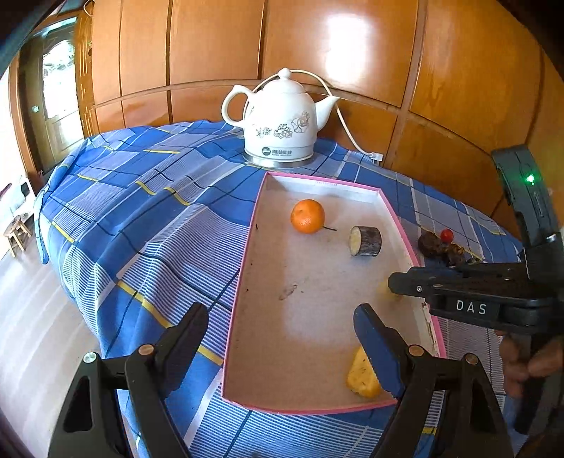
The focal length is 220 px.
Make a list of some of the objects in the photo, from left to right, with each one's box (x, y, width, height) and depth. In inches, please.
blue plaid tablecloth: [35, 121, 485, 337], 9.3 in
white ceramic electric kettle: [221, 68, 118, 100], 13.4 in
shallow pink-edged box: [222, 172, 223, 242], 6.7 in
orange fruit: [290, 199, 35, 35], 9.6 in
yellow food chunk: [346, 346, 36, 53], 5.3 in
dark cylindrical vegetable piece: [349, 226, 33, 30], 8.8 in
red cherry tomato: [440, 228, 14, 16], 11.5 in

